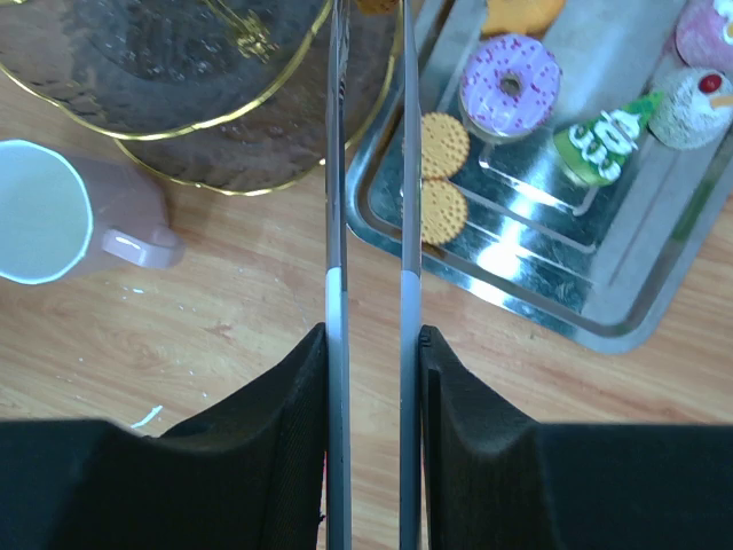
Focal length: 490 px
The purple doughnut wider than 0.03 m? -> Yes.
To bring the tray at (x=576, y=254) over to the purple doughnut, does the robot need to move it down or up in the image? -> Up.
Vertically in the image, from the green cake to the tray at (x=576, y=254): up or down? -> Down.
